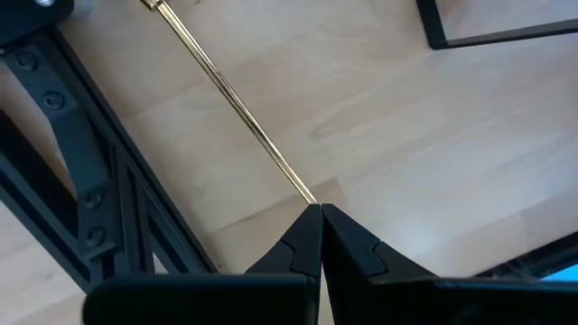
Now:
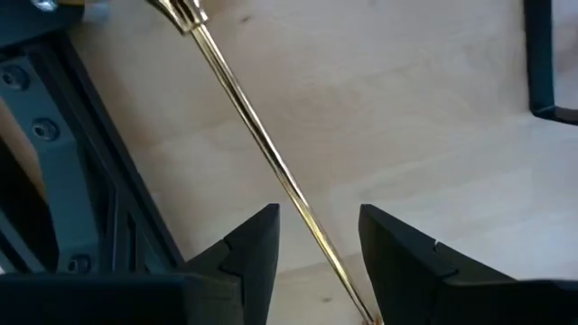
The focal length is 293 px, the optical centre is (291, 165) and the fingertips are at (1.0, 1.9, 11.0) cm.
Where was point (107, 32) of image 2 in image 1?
[92, 24]
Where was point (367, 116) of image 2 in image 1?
[306, 66]
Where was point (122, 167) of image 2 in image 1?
[116, 130]
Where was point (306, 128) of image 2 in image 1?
[262, 82]
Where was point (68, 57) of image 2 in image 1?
[63, 46]
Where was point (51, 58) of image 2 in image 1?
[51, 45]
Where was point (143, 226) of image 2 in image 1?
[141, 180]
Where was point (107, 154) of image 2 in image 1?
[103, 119]
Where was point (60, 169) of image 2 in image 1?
[68, 129]
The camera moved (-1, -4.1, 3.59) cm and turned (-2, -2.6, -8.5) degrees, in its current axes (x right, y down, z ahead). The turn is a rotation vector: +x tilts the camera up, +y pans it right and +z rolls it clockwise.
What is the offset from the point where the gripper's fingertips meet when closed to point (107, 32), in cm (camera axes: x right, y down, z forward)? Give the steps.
In image 1: (92, 24)
Lens distortion: small
Without the rotation = (92, 24) rotated by (2, 2.6, 8.5) degrees = (131, -12)
Parallax in y = -12 - 32 = -44 px
Pixels from centre = -12 - 165 = -177 px
Depth = (focal length · move down - pixels from centre · move ahead) / parallax = (293 · (-4.1) - (-177) · 3.59) / (-44) = (-1201.3 - (-635.43)) / (-44) = -565.87 / (-44) = 12.9 cm
Right of the camera ≈ -8.3 cm
Down from the camera ≈ -5.9 cm
Offset = (right, down, depth) - fingertips = (-8.3, -5.9, 12.9) - (1.0, 1.9, 11.0) = (-9.3, -7.8, 1.9) cm
Would closing now pinch that exact spot? no
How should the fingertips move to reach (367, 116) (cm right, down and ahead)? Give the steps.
In image 1: (306, 66)
Lens distortion: small
Without the rotation = (306, 66) rotated by (2, 2.6, 8.5) degrees = (335, 58)
Parallax in y = 58 - 116 = -58 px
Pixels from centre = 58 - 165 = -107 px
Depth = (focal length · move down - pixels from centre · move ahead) / parallax = (293 · (-4.1) - (-107) · 3.59) / (-58) = (-1201.3 - (-384.13)) / (-58) = -817.17 / (-58) = 14.1 cm
Right of the camera = (x - centre x) · depth / focal length = (367 - 291) · 14.1 / 293 = 3.7 cm
Down from the camera = (y - centre y) · depth / focal length = (116 - 165) · 14.1 / 293 = -2.4 cm
Offset = (right, down, depth) - fingertips = (3.7, -2.4, 14.1) - (1.0, 1.9, 11.0) = (2.7, -4.3, 3.1) cm
Would closing now pinch that exact spot? no
